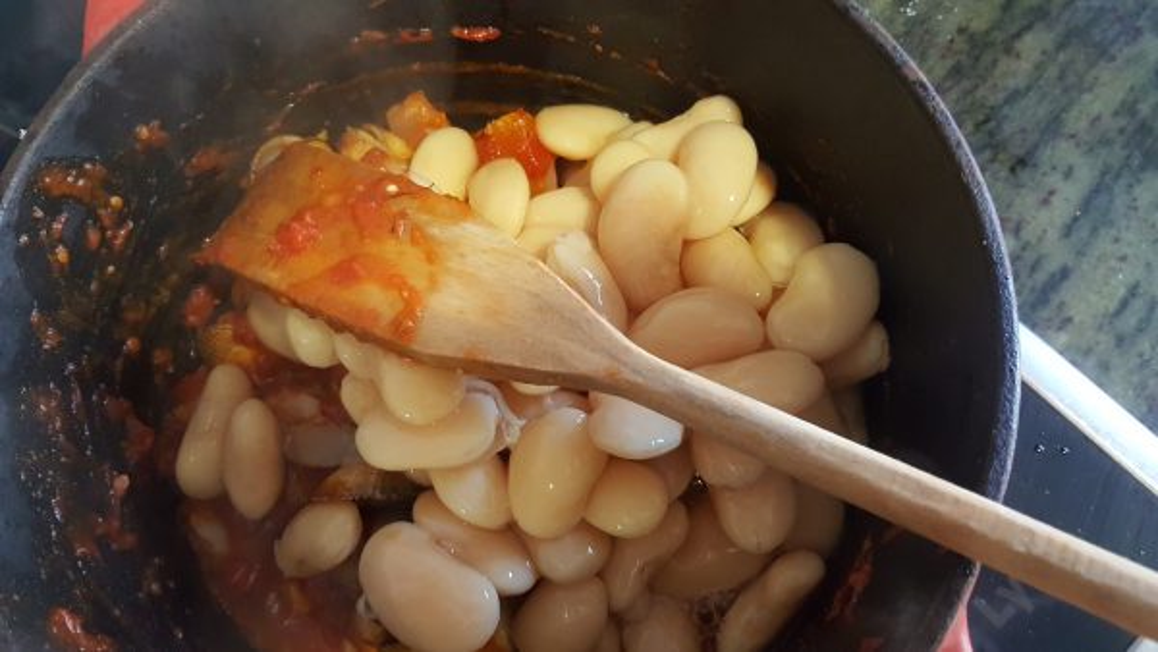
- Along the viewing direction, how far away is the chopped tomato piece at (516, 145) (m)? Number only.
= 0.368
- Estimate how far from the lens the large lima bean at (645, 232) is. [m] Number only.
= 0.341
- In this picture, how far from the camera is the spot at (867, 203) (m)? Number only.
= 0.339
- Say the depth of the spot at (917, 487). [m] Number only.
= 0.275
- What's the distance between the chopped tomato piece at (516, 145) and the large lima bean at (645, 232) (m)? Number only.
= 0.044
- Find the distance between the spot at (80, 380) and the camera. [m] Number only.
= 0.334
